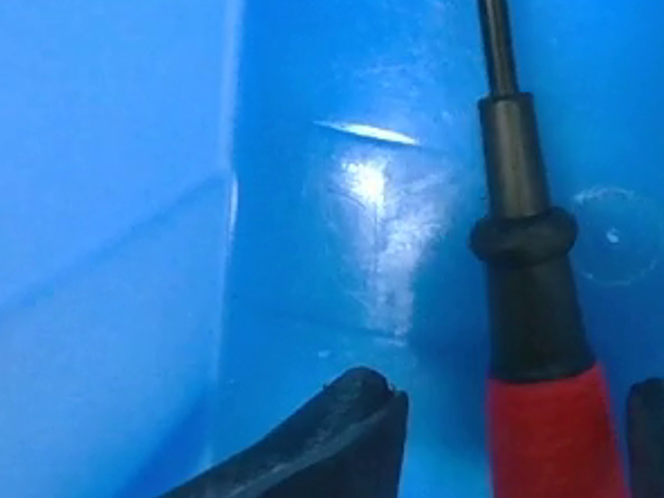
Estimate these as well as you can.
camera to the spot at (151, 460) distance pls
15.9 centimetres
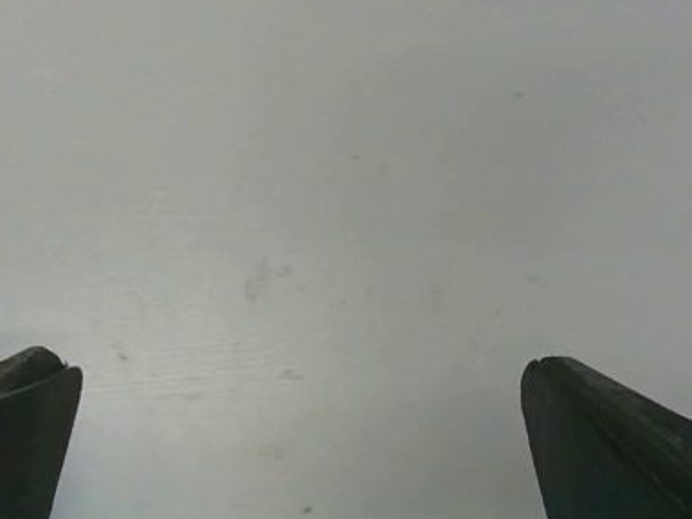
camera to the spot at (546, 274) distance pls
44.3 centimetres
